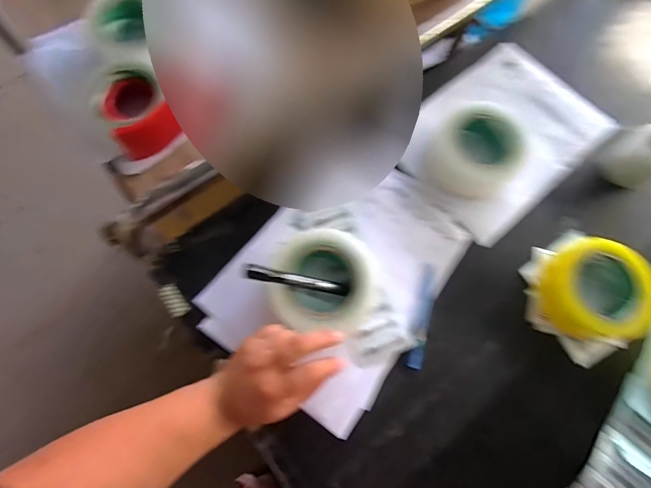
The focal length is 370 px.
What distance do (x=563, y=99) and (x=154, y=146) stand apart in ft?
1.95

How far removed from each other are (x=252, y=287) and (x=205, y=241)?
86mm

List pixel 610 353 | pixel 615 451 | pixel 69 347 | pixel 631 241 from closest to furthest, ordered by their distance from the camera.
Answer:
1. pixel 615 451
2. pixel 610 353
3. pixel 631 241
4. pixel 69 347

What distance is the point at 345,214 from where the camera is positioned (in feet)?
1.60

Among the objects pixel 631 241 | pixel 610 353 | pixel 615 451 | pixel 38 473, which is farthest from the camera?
pixel 631 241

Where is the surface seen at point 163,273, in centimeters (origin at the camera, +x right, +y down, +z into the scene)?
(-20.6, 3.8, 46.6)

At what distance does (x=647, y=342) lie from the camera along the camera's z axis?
1.476 ft

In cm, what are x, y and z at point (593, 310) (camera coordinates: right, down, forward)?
(32.7, 8.1, 44.7)

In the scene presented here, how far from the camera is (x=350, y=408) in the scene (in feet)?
1.37

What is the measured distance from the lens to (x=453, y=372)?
0.44 meters

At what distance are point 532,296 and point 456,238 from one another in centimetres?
11.5

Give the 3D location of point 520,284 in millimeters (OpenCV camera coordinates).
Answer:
(250, 51, 470)

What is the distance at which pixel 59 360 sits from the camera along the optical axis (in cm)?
149.2

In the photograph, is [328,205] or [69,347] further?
[69,347]

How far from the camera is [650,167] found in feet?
1.59

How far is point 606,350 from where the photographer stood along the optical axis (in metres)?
0.44

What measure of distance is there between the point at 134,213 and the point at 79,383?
5.175ft

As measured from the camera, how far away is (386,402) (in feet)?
1.38

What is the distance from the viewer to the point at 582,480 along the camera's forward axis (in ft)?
1.30

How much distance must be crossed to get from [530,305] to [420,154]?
9.58 inches

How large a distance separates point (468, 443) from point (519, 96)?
0.48 meters

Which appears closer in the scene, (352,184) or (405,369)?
(405,369)
